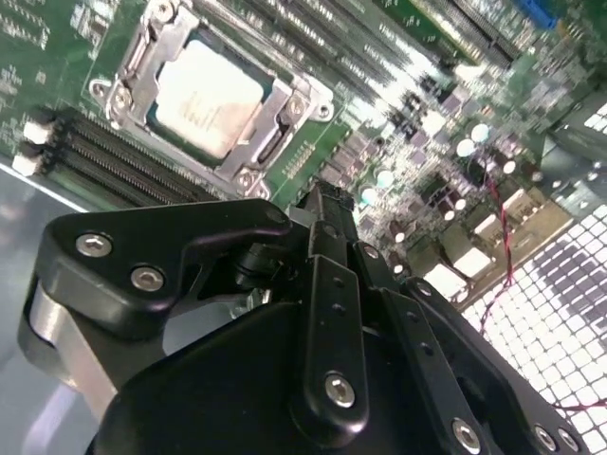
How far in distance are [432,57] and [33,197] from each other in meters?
0.209

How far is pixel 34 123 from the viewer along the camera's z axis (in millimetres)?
173

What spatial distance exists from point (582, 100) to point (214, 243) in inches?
7.36

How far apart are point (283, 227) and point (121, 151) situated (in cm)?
12.9

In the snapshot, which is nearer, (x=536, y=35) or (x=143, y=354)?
(x=143, y=354)

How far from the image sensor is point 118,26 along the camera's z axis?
16.6 cm

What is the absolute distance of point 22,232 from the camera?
176 millimetres

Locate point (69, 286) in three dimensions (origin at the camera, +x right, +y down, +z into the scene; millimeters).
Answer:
(-41, 11, 66)

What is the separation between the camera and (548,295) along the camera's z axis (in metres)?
0.163

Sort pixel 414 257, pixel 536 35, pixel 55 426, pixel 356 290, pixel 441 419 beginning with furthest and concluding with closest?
1. pixel 414 257
2. pixel 536 35
3. pixel 55 426
4. pixel 356 290
5. pixel 441 419

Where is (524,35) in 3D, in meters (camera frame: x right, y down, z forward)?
(0.098, -0.084, 0.163)

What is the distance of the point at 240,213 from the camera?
0.338 ft

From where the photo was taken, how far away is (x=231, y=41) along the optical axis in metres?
0.165

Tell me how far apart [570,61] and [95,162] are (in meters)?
0.236

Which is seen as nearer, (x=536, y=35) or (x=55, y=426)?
(x=55, y=426)

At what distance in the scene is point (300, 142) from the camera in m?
0.192

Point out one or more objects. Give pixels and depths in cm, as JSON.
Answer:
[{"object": "cover", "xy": [142, 59], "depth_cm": 16.8}, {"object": "cpu", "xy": [204, 95], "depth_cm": 17.3}]

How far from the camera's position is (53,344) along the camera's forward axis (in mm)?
74
